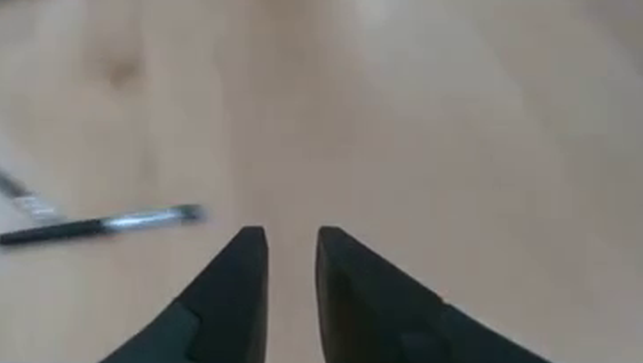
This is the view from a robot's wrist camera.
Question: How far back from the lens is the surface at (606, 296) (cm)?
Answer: 23.4

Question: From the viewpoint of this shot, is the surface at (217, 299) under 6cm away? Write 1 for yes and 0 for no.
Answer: 0

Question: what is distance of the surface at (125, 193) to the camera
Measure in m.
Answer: 0.319

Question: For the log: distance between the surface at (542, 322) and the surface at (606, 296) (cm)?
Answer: 2.5

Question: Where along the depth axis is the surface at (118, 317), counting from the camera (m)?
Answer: 0.274

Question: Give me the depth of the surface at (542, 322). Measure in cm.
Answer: 23.3

